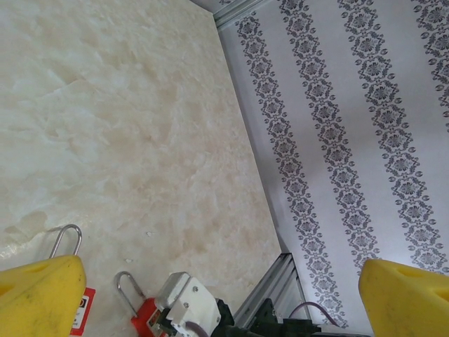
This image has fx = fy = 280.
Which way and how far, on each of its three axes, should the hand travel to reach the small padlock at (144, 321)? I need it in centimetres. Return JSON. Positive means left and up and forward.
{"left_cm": 9.8, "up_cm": -25.3, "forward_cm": 15.9}
